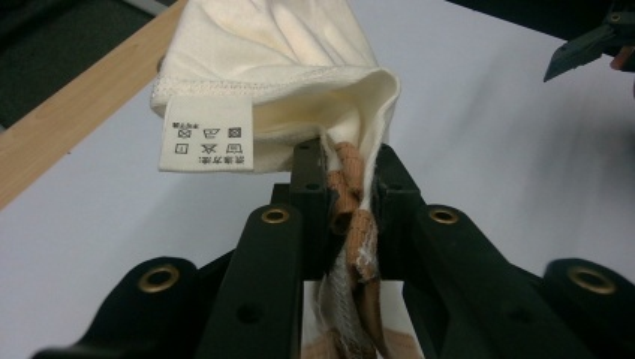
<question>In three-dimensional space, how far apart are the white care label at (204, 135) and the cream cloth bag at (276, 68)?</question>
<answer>I'd say 3.1 cm.</answer>
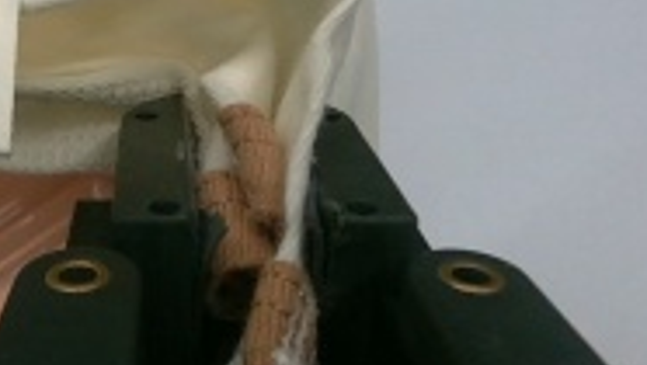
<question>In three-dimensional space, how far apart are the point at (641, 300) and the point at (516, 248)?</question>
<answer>I'd say 5.5 cm.</answer>
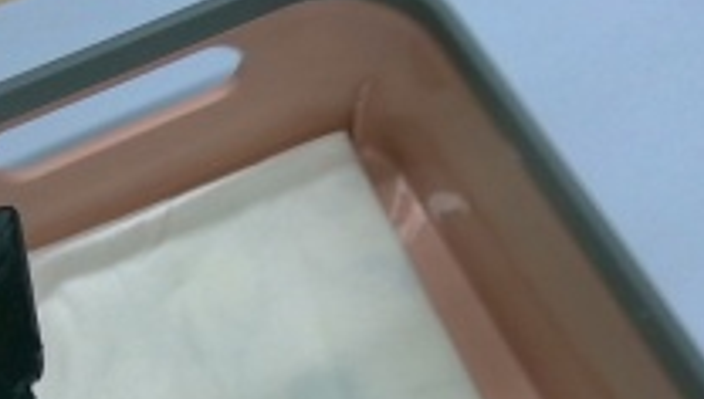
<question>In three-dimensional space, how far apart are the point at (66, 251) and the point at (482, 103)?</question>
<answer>I'd say 15.5 cm.</answer>
